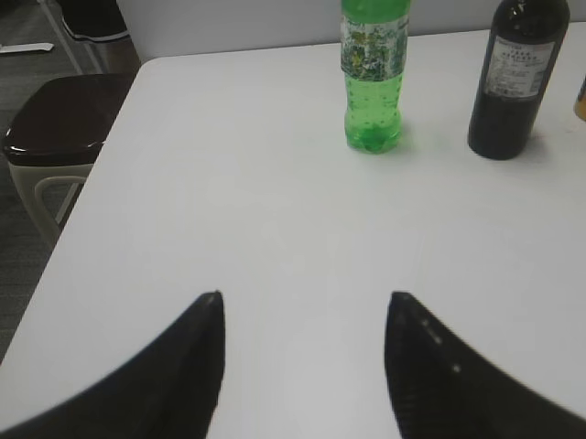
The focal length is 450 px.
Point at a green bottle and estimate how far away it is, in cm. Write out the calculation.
Location: (374, 78)
Edges: (344, 76), (402, 76)
Size in pixels = 402 - 344 = 58 px
Actual size ≈ 5.0 cm
Distance from the camera = focal length · actual size / size in pixels = 450 · 5.0 / 58 = 38.8 cm
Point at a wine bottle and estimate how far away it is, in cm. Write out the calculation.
Location: (515, 78)
Edges: (483, 65), (546, 86)
Size in pixels = √((546 - 483)² + (86 - 65)²) = 66 px
Actual size ≈ 5.3 cm
Distance from the camera = focal length · actual size / size in pixels = 450 · 5.3 / 66 = 36.1 cm
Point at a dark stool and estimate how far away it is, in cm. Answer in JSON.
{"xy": [54, 119], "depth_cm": 77.0}
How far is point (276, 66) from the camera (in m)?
0.574
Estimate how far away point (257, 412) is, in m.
0.295
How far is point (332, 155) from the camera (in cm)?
45.4
